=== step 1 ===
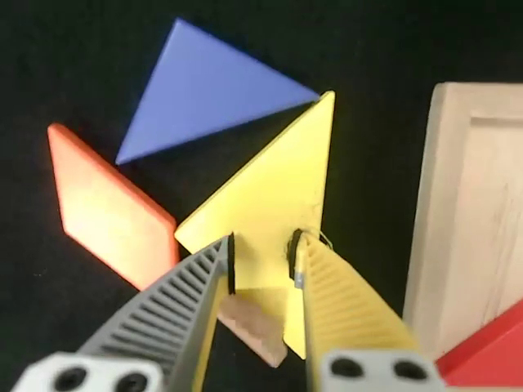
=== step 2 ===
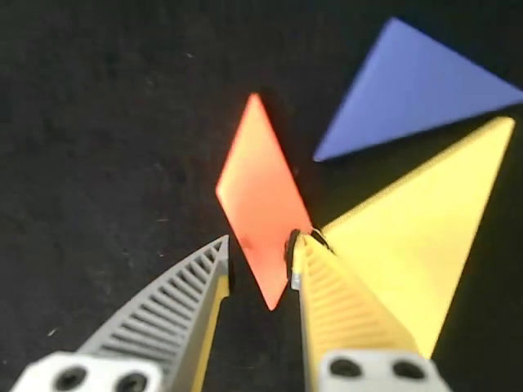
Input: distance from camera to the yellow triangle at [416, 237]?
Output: 0.136 m
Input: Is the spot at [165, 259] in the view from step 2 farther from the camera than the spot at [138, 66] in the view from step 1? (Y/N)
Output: Y
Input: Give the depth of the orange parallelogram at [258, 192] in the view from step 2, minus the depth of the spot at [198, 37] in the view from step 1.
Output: 0.026 m
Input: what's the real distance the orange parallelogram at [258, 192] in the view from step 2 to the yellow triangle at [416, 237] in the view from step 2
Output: 0.061 m
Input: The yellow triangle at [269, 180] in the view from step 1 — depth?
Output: 0.124 m
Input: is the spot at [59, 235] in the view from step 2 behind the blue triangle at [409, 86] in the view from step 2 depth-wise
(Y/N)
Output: Y
